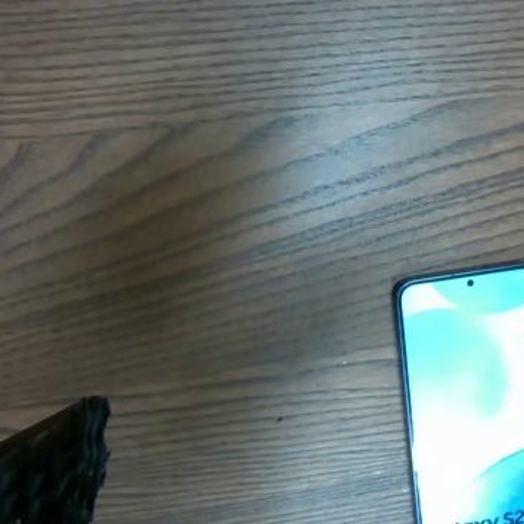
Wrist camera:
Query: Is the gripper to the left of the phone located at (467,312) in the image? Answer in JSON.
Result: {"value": true}
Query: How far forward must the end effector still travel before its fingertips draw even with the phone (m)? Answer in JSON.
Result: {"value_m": 0.132}
